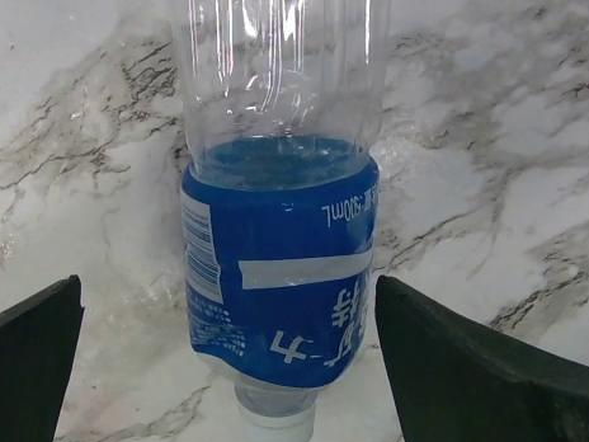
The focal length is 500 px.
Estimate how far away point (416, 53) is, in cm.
18.2
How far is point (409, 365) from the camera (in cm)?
11.8
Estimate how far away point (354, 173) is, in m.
0.142
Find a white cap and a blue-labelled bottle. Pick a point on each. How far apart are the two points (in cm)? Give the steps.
White cap: pixel (281, 436), depth ≈ 19.1 cm
Blue-labelled bottle: pixel (281, 0), depth ≈ 17.6 cm
Difference across the image ≈ 16.1 cm
Depth difference = 19.1 − 17.6 = 1.5 cm
Straight-line distance = √(difference across the image² + depth difference²) = √(16.1² + 1.5²) = 16.2 cm
